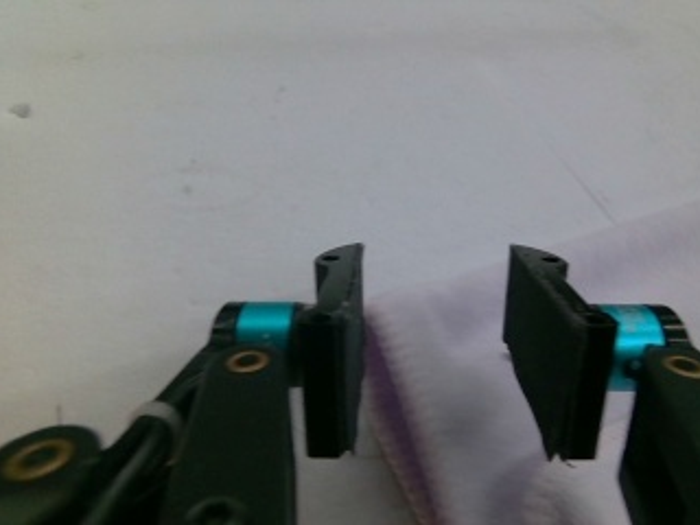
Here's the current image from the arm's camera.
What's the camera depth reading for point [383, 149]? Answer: About 17.8 cm.
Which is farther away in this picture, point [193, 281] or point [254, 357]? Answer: Point [193, 281].
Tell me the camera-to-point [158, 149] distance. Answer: About 15.8 cm.
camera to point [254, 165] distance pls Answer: About 16.1 cm.
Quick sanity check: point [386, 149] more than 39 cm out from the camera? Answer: No.
